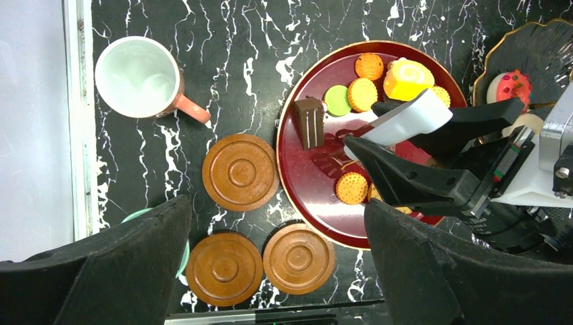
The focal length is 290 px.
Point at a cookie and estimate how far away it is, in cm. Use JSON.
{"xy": [353, 184], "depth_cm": 42.8}
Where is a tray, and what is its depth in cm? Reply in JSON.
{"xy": [335, 218], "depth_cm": 44.2}
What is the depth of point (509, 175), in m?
0.193
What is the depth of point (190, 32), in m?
0.395
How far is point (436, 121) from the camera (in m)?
0.212
